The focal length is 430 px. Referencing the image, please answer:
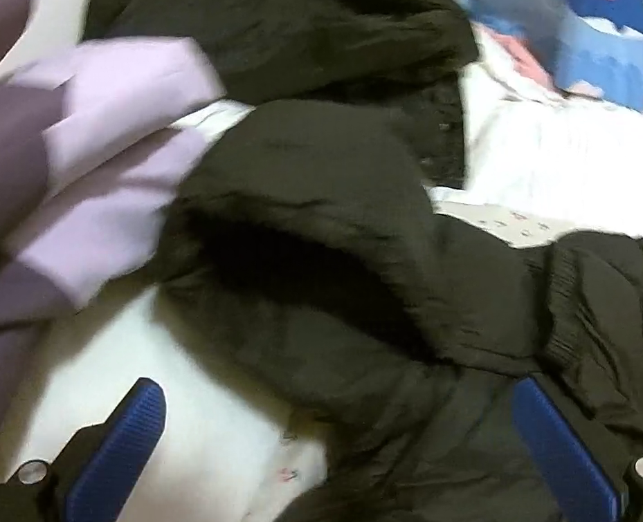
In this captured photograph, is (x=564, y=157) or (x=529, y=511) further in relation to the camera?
(x=564, y=157)

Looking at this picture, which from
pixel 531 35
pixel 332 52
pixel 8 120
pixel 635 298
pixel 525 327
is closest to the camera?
pixel 8 120

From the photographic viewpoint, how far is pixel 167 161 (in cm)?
19.0

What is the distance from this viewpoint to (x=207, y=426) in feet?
0.639

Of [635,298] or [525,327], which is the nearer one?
[525,327]

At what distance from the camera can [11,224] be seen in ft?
0.378

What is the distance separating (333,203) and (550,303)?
170mm

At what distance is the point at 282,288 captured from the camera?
0.201m

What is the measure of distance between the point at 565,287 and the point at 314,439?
0.706ft

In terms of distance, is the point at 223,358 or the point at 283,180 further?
the point at 223,358

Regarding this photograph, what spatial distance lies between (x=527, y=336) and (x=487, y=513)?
0.104 meters

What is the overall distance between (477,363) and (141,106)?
0.193m

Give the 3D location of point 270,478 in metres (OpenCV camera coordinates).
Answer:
(-0.028, 0.115, 0.206)

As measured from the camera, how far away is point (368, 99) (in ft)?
1.552

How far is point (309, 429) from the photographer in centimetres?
22.6

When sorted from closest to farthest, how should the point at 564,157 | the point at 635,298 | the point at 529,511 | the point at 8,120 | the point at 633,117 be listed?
the point at 8,120, the point at 529,511, the point at 635,298, the point at 564,157, the point at 633,117

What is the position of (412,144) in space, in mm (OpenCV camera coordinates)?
(109, -141, 496)

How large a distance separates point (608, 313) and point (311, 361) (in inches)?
9.46

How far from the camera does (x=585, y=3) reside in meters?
0.605

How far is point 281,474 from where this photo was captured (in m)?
0.209

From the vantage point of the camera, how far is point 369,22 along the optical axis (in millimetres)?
389

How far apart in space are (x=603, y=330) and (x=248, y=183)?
266 mm

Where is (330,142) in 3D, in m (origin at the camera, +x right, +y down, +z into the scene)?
(0.004, -0.056, 0.196)
